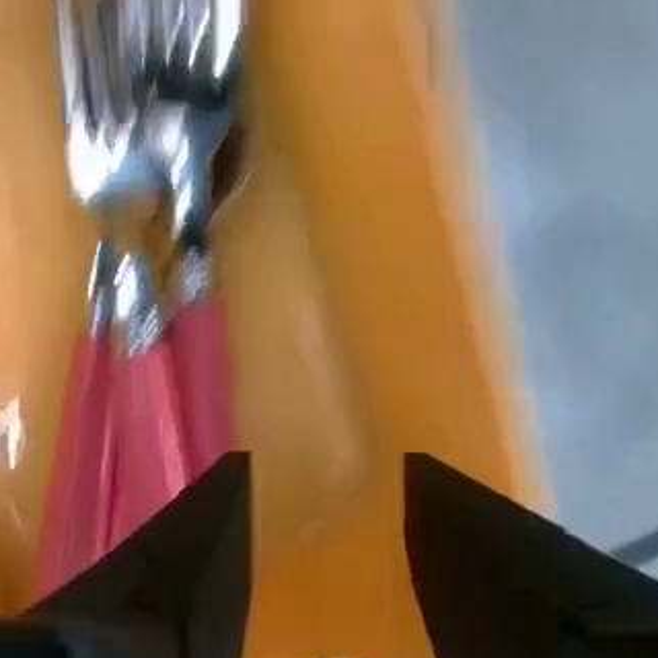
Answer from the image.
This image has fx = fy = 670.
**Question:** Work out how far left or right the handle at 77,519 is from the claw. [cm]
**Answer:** left: 6.4 cm

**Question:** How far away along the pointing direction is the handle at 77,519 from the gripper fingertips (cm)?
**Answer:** 5.8 cm

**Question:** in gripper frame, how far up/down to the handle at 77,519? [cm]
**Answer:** down: 4.8 cm

